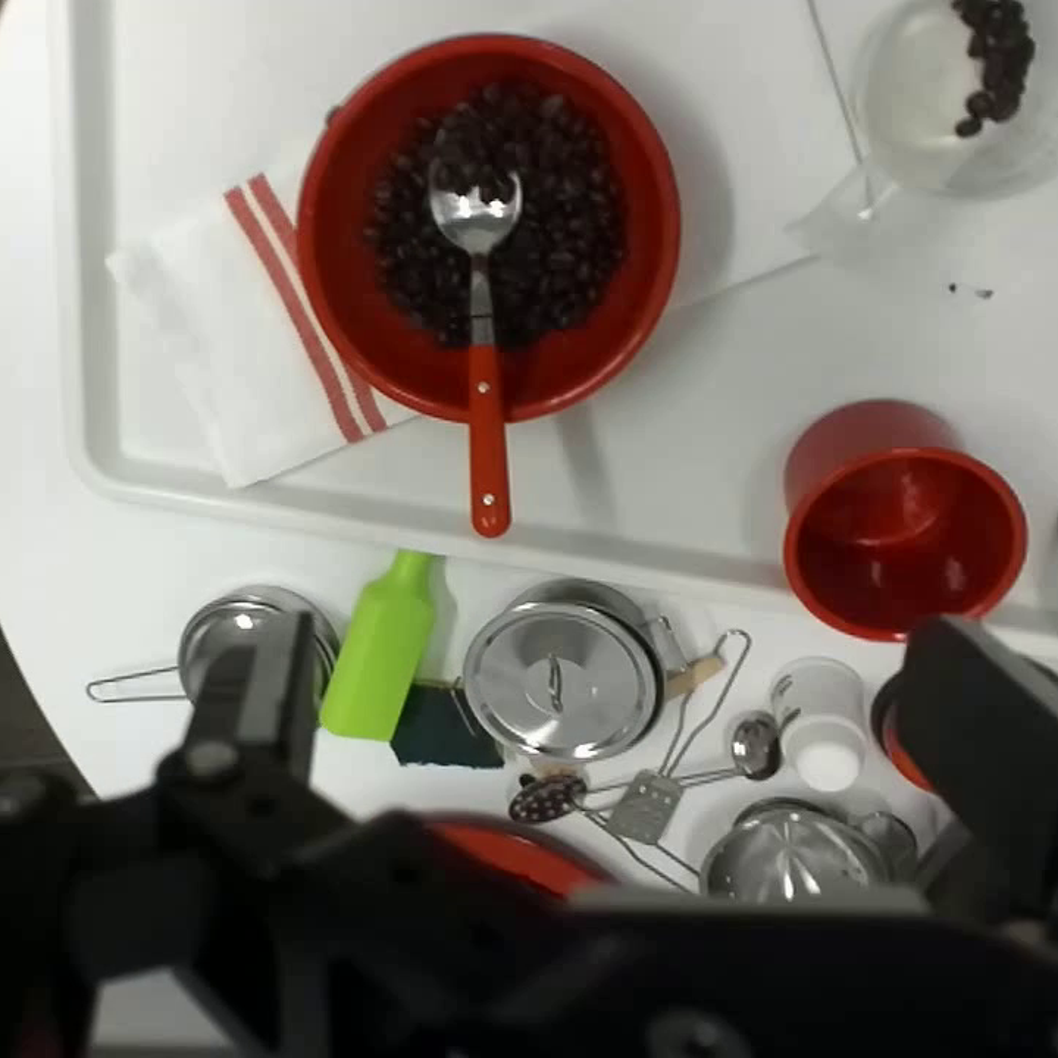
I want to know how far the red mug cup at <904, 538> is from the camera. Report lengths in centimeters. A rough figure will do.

Around 52cm.

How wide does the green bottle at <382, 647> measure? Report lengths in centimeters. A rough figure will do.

Probably around 4cm.

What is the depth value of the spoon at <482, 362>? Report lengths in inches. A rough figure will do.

Approximately 19in.

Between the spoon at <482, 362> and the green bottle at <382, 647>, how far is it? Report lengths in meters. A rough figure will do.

0.18m

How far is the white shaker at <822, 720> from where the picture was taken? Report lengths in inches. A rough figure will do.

21in, roughly.

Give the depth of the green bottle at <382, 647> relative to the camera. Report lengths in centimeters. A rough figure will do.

Roughly 60cm from the viewpoint.

